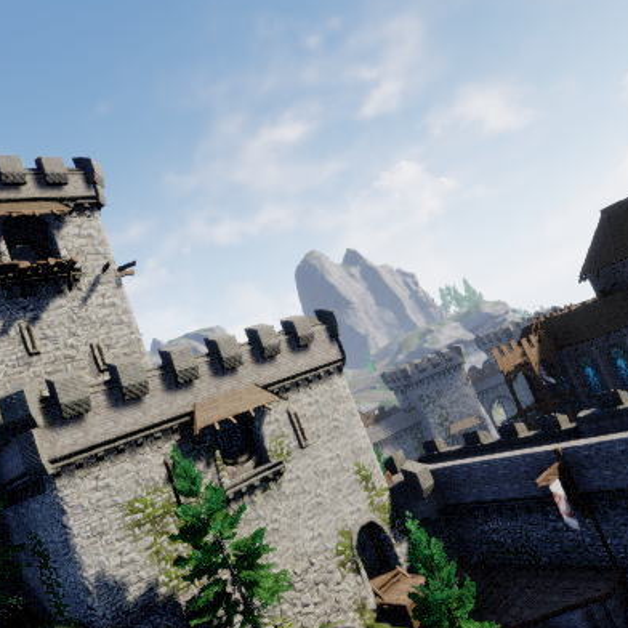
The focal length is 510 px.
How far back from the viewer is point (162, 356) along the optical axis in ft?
91.0

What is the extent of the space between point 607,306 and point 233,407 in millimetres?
40076

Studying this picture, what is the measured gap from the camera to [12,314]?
94.2 feet

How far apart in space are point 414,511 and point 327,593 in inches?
348

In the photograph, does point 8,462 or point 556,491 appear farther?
point 556,491

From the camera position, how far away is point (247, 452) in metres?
29.4

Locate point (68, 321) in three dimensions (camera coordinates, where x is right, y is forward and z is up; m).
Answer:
(-15.02, 30.55, -0.51)

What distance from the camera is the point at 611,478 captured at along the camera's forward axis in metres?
27.7

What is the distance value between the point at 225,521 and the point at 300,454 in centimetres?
986

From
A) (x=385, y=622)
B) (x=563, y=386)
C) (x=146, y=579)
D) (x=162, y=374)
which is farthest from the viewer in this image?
(x=563, y=386)

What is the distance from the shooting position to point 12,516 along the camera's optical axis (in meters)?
29.4

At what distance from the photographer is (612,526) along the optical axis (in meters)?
28.5

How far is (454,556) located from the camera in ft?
107

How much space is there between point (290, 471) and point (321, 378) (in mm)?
6625

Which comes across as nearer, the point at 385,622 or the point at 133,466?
the point at 133,466

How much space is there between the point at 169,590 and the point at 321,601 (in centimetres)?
884

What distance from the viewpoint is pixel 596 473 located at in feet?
92.4

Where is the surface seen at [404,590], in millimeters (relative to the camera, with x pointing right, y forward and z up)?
(5317, 30428, -16548)

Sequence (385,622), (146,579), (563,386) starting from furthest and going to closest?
(563,386) → (385,622) → (146,579)

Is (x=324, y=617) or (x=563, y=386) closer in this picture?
(x=324, y=617)

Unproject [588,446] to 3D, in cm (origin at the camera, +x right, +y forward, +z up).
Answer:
(1476, 2820, -722)

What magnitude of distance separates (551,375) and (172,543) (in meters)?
44.0

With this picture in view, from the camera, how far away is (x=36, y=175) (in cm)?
3208
